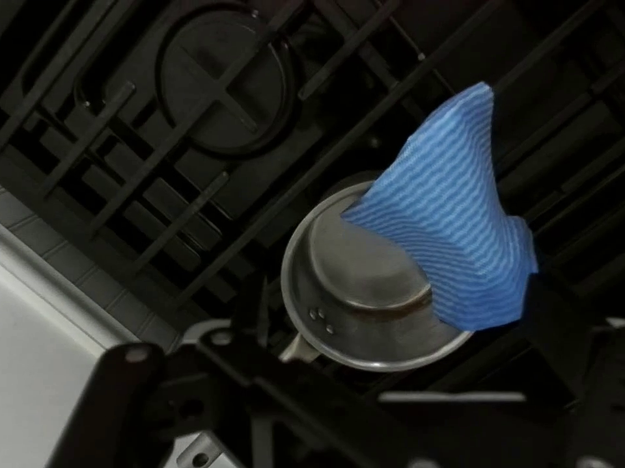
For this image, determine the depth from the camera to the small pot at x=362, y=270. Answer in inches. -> 16.9in.
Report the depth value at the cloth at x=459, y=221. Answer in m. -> 0.299m.
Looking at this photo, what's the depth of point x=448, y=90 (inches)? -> 15.6in.
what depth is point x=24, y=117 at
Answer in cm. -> 39.0cm.
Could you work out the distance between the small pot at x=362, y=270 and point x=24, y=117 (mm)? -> 312mm.
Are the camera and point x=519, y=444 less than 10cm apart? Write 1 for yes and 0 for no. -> 1
